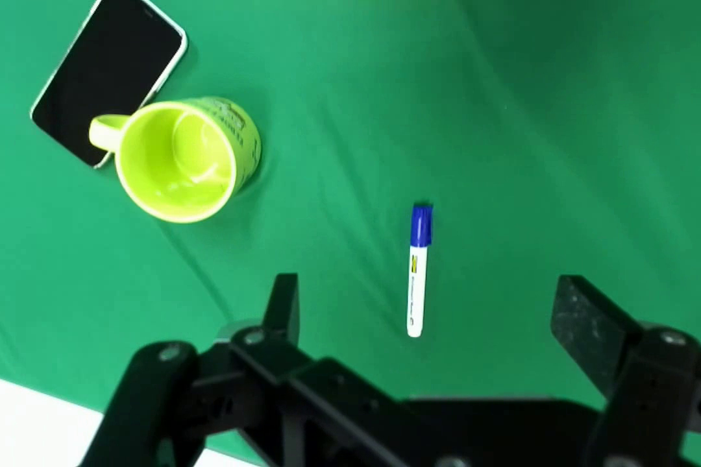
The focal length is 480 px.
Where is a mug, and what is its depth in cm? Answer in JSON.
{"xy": [182, 163], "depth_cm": 42.5}
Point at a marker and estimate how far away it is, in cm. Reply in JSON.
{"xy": [417, 279], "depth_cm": 44.9}
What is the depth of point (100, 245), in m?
0.461
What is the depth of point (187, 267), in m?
0.466
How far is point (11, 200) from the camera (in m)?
0.448
